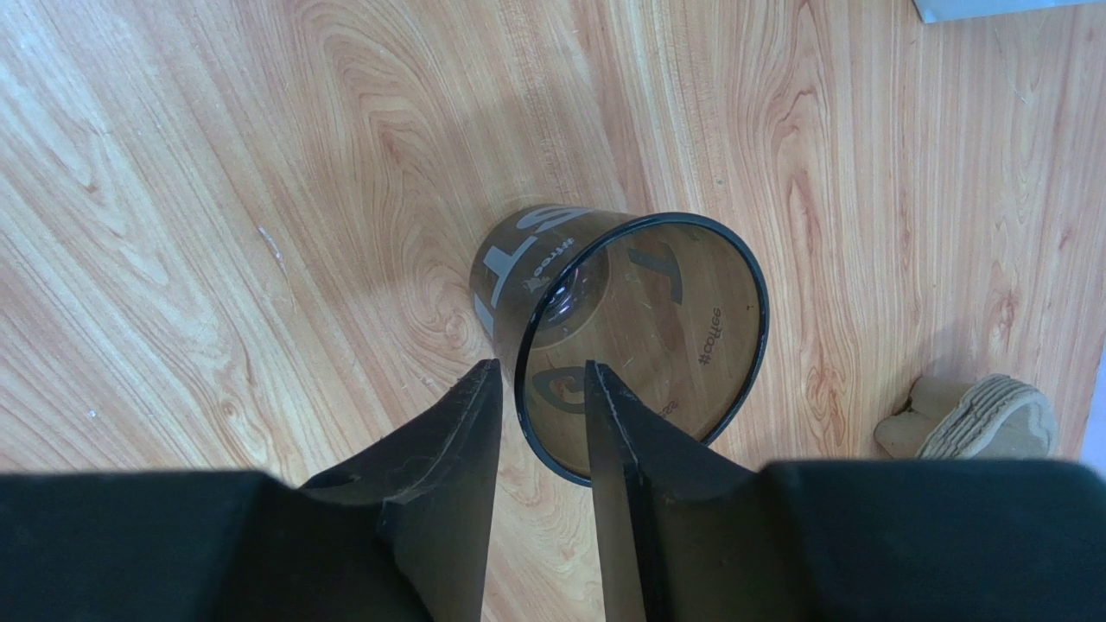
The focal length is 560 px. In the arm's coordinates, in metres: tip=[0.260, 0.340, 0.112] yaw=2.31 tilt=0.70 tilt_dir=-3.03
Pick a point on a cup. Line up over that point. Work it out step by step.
Cup: pixel (632, 292)
Spot straight below the gripper: (502, 335)
Error right in the image ≈ 0.072 m
Error up in the image ≈ -0.006 m (as if seen from straight overhead; perspective puts the point's pixel above the landing spot)
Image right, in the arm's axes = (cos(yaw), sin(yaw)) = (cos(2.31), sin(2.31)) = (-0.674, 0.739)
Image up, in the arm's axes = (-sin(yaw), cos(yaw)) = (-0.739, -0.674)
Move = error right * image right + error up * image up = 0.072 * (-0.674, 0.739) + (-0.006) * (-0.739, -0.674) = (-0.044, 0.057) m
Goal = tip + move = (0.260, 0.340) + (-0.044, 0.057) = (0.216, 0.397) m
Distance to move = sqrt((-0.044)^2 + 0.057^2) = 0.072 m
Lined up before the move (within 0.02 m)? 0.072 >= 0.02, so no
